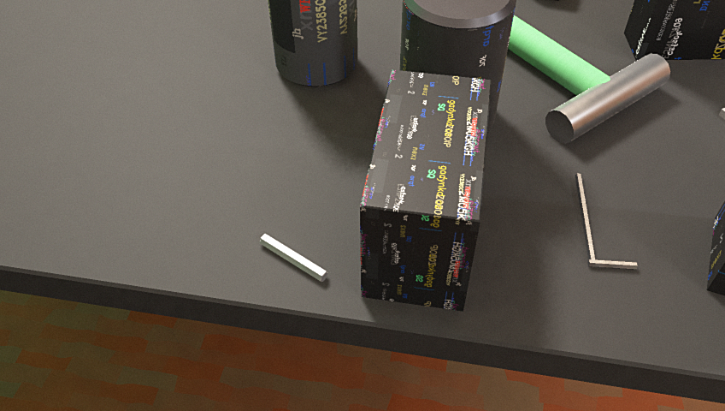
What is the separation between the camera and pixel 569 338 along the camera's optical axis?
0.409 metres

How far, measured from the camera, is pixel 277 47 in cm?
54.3

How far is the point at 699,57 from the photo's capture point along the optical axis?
0.578 meters

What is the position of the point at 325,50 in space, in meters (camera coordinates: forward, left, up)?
(0.528, 0.028, 0.118)

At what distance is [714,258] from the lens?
1.428ft

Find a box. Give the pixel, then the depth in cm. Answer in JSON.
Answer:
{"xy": [425, 190], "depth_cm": 37.1}

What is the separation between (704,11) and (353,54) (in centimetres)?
27.6

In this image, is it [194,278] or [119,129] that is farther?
[119,129]

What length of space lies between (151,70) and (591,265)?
14.85 inches

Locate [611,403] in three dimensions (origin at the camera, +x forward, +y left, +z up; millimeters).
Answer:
(1099, -393, -312)

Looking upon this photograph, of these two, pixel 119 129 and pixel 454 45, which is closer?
pixel 454 45

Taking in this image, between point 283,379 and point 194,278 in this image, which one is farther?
point 283,379

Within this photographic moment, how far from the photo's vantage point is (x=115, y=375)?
113.7 cm

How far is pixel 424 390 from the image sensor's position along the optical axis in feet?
3.663

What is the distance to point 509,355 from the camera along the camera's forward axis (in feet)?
1.360

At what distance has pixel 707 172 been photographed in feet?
1.628

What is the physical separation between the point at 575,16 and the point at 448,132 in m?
0.292

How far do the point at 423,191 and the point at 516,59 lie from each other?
0.853ft
